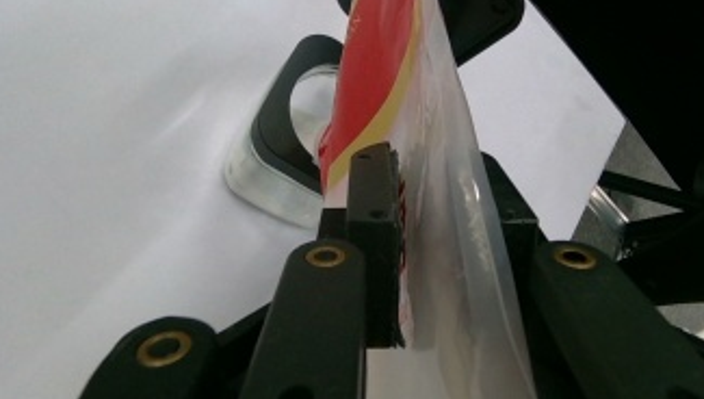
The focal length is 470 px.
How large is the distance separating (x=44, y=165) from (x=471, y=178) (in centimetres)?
23.7

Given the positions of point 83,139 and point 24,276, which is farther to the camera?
point 83,139

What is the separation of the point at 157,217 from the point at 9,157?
2.90 inches

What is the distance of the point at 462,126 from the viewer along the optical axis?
8.6 centimetres

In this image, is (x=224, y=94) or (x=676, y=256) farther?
(x=676, y=256)

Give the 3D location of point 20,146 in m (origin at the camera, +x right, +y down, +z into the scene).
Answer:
(-0.165, -0.027, 0.237)

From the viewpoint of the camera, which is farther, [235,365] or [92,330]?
[92,330]

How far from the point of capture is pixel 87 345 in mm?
232

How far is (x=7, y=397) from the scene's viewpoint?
0.215 m

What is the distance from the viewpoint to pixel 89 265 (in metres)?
0.239

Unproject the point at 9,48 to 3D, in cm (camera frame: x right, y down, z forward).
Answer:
(-17.7, -7.8, 24.4)

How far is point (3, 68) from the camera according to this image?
24.1cm

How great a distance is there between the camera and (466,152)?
8.4 cm

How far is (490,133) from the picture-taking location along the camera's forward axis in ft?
1.255

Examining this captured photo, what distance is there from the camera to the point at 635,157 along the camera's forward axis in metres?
1.466

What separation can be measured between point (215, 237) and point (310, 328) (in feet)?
0.718

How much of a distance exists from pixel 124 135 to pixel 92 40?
5.8 cm
